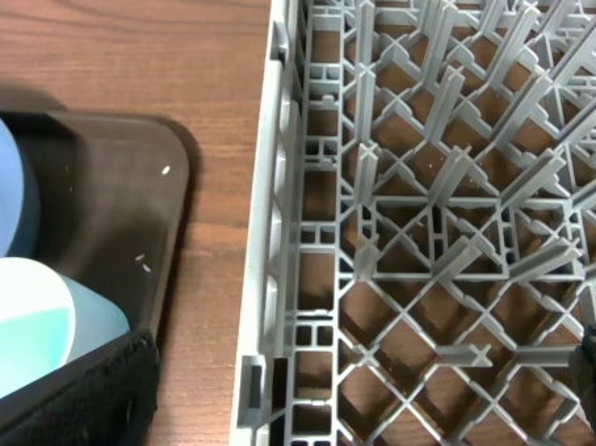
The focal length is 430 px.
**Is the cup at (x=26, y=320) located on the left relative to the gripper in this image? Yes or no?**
yes

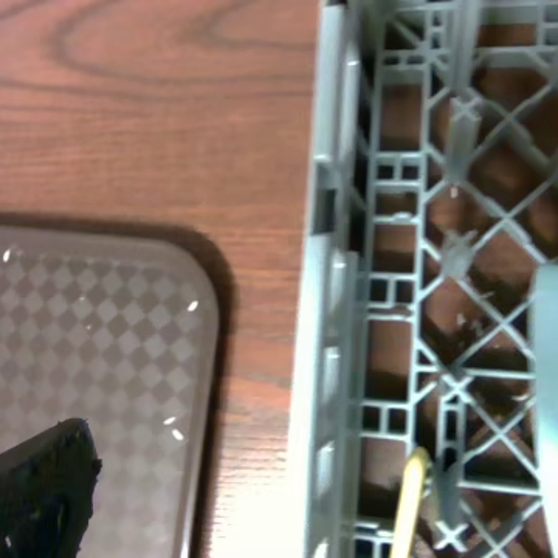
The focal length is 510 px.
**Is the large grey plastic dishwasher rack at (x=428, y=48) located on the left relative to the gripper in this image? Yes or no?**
no

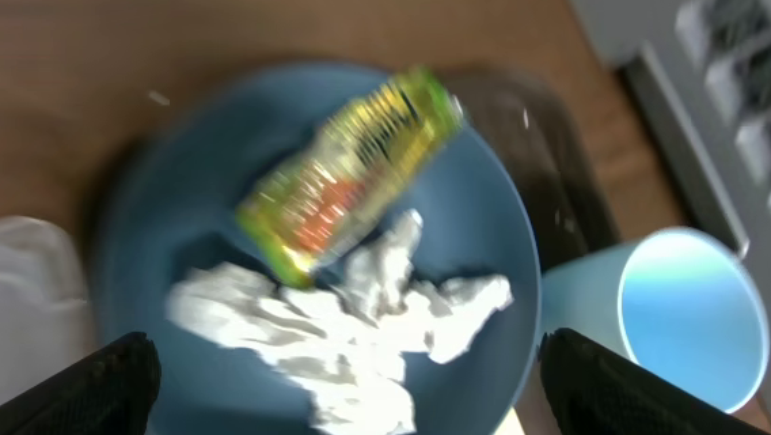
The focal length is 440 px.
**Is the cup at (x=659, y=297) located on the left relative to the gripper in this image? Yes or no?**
no

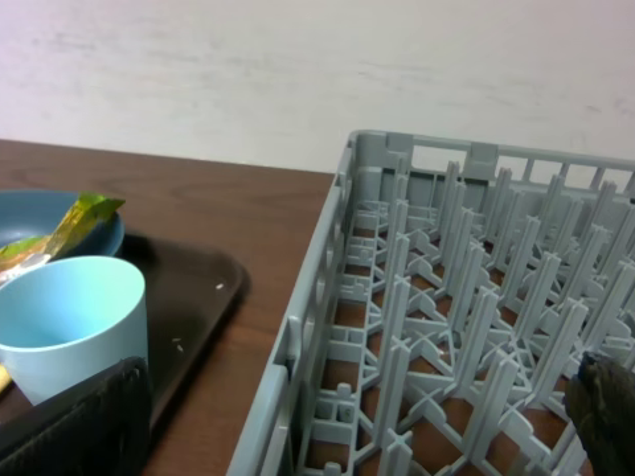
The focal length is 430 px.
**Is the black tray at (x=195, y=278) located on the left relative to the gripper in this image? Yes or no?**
yes

